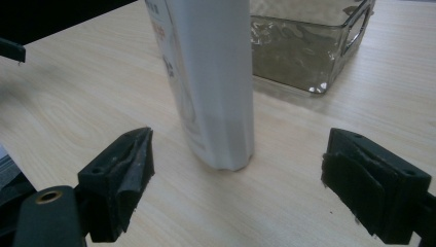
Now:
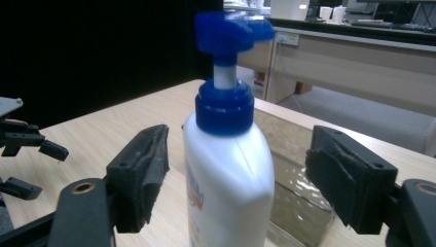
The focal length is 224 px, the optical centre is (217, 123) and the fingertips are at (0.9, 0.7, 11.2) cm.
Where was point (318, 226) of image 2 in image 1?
[325, 62]
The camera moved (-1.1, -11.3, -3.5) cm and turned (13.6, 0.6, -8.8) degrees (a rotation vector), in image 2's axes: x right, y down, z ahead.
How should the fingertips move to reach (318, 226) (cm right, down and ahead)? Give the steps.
In image 1: (325, 62)
Lens distortion: small
Corrected for the turn = (325, 62) rotated by (-13.6, -0.6, 8.8) degrees = (323, 133)
Disparity in y = 133 − 226 = -93 px
Pixels from centre = 133 − 123 = 10 px
Depth = (focal length × move down − pixels from centre × move ahead) ÷ disparity = (224 × (-11.3) − 10 × (-3.5)) ÷ (-93) = (-2531.2 − (-35)) ÷ (-93) = -2496.2 ÷ (-93) = 26.8 cm
Right of the camera = (x − centre x) × depth ÷ focal length = (318 − 217) × 26.8 ÷ 224 = 12.1 cm
Down from the camera = (y − centre y) × depth ÷ focal length = (226 − 123) × 26.8 ÷ 224 = 12.3 cm
From the fingertips = (right, down, depth) − fingertips = (12.1, 12.3, 26.8) − (0.9, 0.7, 11.2) = (11.2, 11.6, 15.6) cm
Is that point where the fingertips would close? no
